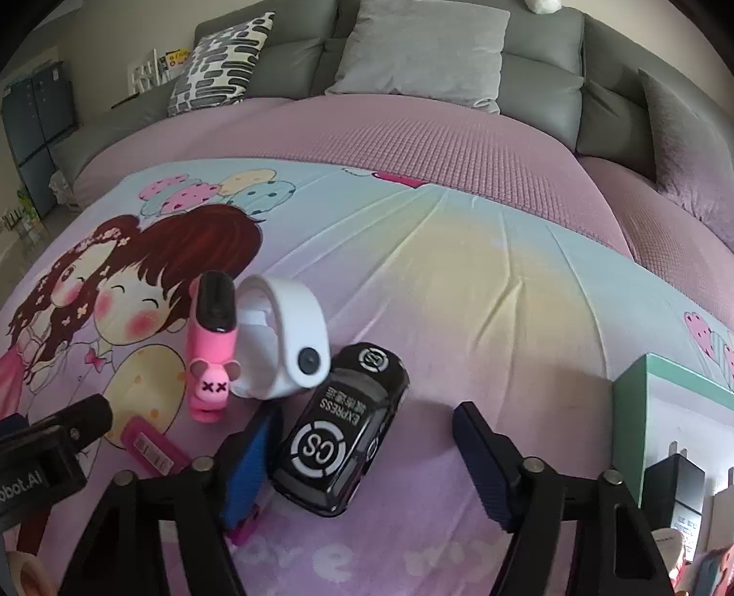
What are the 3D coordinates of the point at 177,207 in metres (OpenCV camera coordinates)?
(-0.179, -0.090, 0.232)

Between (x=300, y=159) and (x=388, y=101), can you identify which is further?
(x=388, y=101)

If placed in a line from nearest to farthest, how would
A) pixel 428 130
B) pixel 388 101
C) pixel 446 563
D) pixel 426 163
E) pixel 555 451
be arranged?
pixel 446 563
pixel 555 451
pixel 426 163
pixel 428 130
pixel 388 101

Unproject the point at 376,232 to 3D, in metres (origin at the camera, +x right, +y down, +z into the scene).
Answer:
(0.006, -0.044, 0.194)

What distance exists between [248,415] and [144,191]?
331mm

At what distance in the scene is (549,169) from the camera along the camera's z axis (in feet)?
1.107

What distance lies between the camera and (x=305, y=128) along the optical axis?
0.400m

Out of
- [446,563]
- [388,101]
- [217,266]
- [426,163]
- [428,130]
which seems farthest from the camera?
[388,101]

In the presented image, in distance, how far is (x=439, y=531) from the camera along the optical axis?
0.273ft

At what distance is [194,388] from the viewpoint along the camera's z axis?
0.092 m

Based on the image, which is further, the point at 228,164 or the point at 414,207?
the point at 228,164

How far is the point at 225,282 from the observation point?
12.0 centimetres

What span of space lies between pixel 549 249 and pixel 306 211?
18.4cm

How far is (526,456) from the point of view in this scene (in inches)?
3.90

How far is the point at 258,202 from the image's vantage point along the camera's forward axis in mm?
225

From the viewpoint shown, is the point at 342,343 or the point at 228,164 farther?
the point at 228,164

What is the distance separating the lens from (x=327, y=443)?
8.8cm

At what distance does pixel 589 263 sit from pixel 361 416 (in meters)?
0.210

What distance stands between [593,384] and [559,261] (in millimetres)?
99

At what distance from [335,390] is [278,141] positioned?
15.41 inches

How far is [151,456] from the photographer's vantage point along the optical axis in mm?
92

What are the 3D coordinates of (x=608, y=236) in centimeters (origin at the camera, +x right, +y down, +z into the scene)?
(28.0, -8.0, 25.7)

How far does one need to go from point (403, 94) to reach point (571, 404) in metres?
0.678
